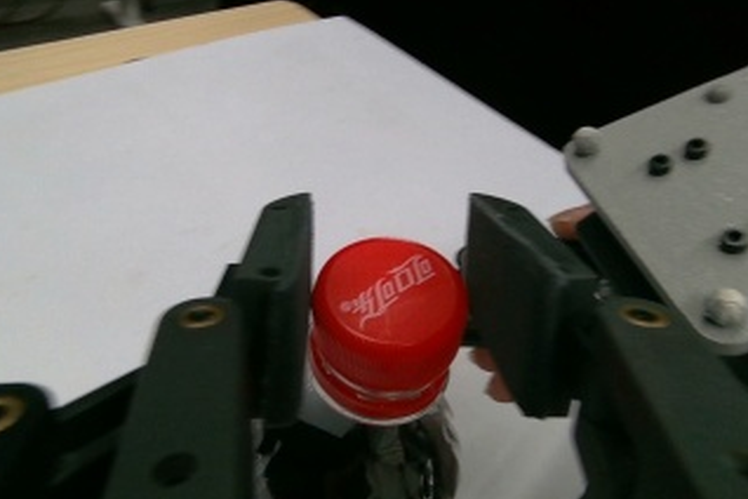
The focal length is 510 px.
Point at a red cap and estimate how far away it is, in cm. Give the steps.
Location: (391, 288)
Edges: (383, 423), (393, 242)
Size in the image = √((393 - 383)² + (423 - 242)²) = 181 px
Real size ≈ 3.8 cm
Depth = focal length × real size / size in the image = 510 × 3.8 / 181 = 10.7 cm
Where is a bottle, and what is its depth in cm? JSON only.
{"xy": [363, 462], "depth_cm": 13.1}
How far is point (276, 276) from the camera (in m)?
0.082
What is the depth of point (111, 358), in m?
0.270
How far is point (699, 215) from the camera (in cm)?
10.0
